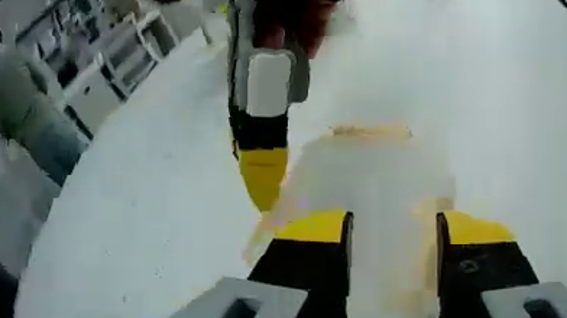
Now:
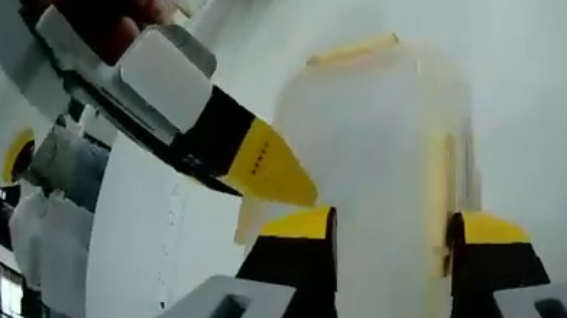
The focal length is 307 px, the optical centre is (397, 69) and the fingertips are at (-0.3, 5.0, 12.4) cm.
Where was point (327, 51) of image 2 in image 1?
[350, 126]
